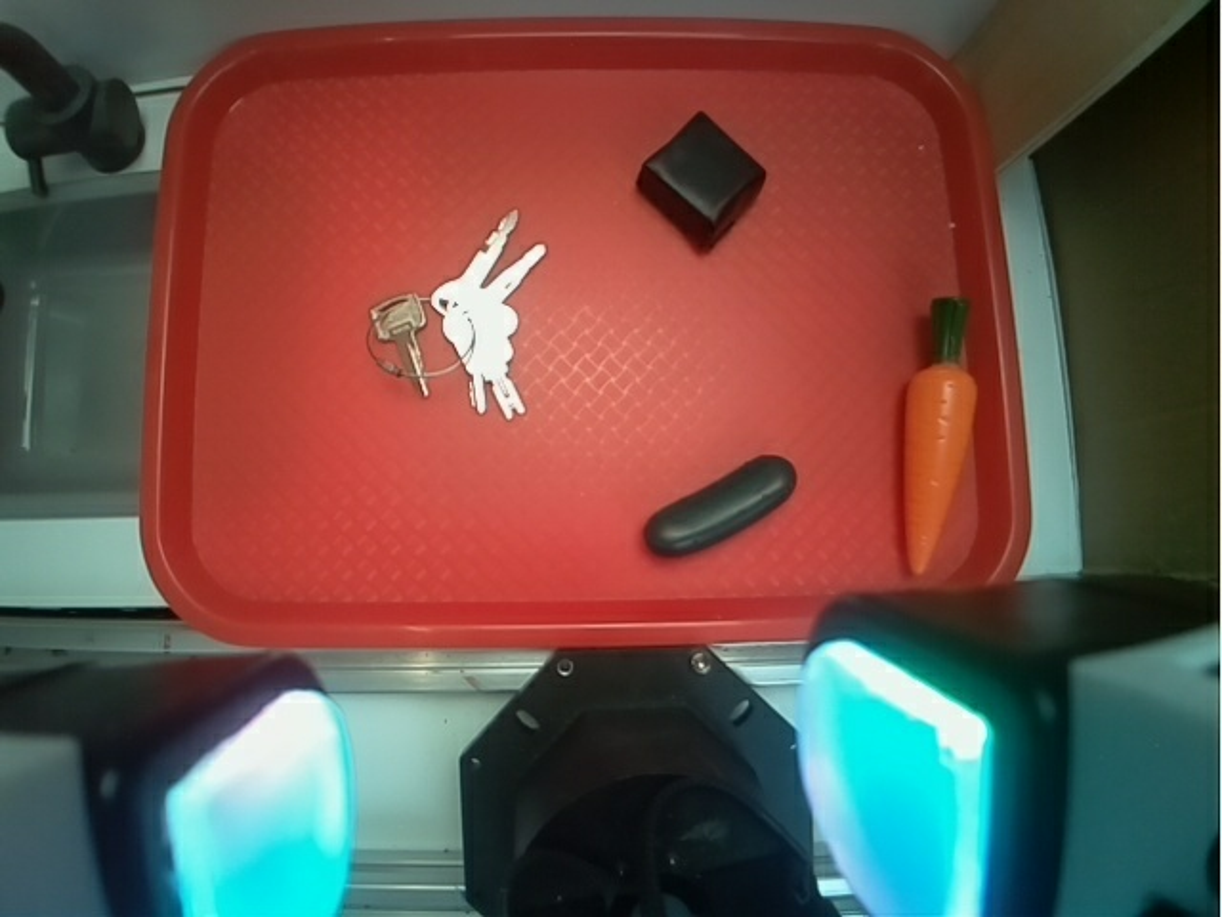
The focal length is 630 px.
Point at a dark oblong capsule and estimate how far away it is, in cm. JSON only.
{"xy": [720, 505], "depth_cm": 28.7}
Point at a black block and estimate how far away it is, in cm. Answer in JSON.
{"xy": [701, 176], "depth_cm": 29.4}
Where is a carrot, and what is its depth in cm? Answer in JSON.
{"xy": [936, 446], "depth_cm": 29.0}
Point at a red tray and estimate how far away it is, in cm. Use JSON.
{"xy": [575, 575], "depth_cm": 29.8}
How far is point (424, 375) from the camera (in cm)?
30.4
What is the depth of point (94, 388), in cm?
30.7
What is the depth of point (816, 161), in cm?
31.7
